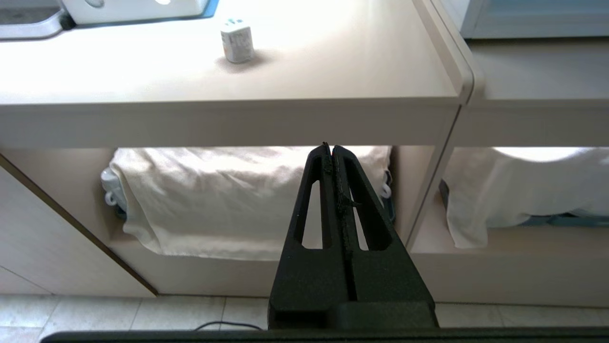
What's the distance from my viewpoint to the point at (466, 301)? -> It's about 106.5 centimetres away.
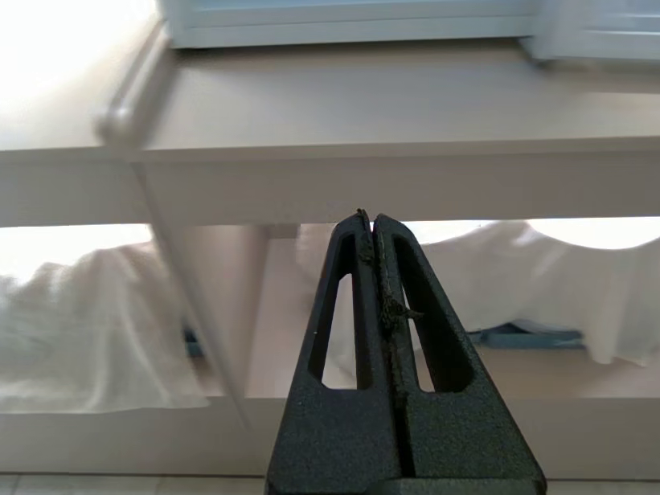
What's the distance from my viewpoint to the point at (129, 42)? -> It's about 57.9 centimetres away.
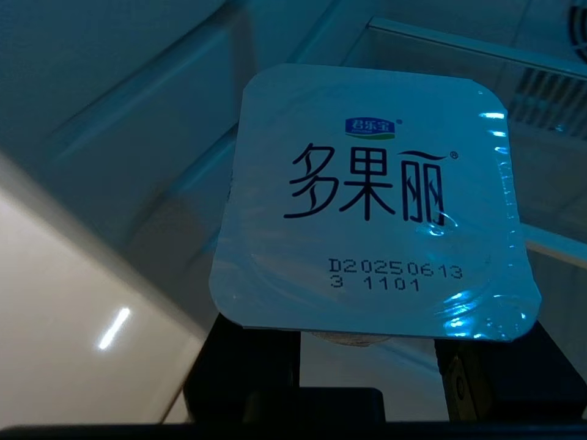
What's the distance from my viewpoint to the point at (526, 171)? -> It's about 32.1 centimetres away.
